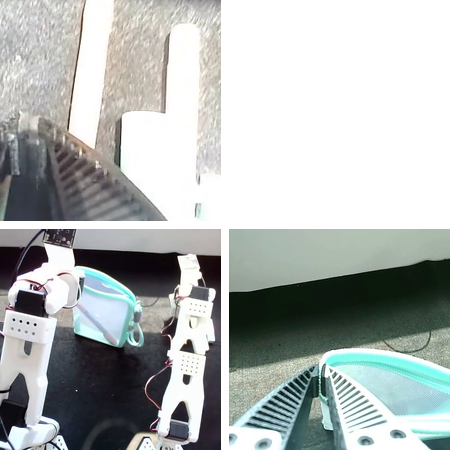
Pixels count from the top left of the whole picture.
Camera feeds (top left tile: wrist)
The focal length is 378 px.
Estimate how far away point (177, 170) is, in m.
0.165
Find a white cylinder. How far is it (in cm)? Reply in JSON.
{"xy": [183, 71], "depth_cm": 16.6}
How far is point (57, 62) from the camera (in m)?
0.162
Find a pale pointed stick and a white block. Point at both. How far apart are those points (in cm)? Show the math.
Pale pointed stick: pixel (90, 62), depth: about 16.0 cm
White block: pixel (156, 151), depth: about 16.4 cm
Offset across the image: about 4.8 cm
Depth offset = 16.4 - 16.0 = 0.4 cm
Distance = sqrt(offset across the image^2 + depth offset^2) = sqrt(4.8^2 + 0.4^2) = 4.8 cm
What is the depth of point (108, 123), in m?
0.164
